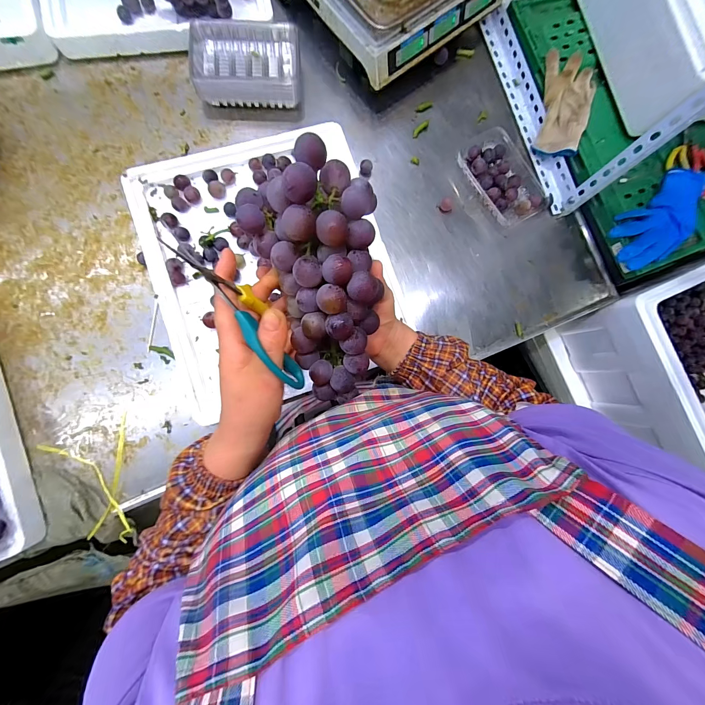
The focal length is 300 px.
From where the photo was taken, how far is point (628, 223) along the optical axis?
0.546 m

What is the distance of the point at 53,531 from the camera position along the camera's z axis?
464mm

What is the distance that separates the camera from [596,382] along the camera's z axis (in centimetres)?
69.3

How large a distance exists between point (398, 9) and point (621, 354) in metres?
0.735

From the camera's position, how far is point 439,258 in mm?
572

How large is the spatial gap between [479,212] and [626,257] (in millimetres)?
269

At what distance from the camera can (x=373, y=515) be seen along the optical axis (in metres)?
0.204

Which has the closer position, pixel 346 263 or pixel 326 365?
pixel 346 263

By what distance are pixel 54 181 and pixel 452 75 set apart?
0.763 m

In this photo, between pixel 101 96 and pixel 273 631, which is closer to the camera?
pixel 273 631

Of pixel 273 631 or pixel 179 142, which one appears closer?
pixel 273 631

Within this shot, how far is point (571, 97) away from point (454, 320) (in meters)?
0.471

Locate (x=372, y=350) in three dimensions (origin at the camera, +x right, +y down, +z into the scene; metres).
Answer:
(0.024, -0.003, 0.367)

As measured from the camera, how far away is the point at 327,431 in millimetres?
278

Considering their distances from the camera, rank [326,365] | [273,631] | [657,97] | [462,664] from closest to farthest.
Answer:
[462,664]
[273,631]
[326,365]
[657,97]

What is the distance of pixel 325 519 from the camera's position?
199 millimetres

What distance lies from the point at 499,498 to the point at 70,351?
0.638m

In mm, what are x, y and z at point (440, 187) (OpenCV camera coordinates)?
(170, -318, 584)

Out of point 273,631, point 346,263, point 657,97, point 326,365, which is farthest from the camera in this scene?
point 657,97

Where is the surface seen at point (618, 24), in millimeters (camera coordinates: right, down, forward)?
(479, -591, 547)

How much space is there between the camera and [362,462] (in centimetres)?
23.3

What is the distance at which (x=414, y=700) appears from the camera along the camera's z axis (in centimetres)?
13.0

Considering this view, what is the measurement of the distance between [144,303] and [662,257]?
35.70 inches
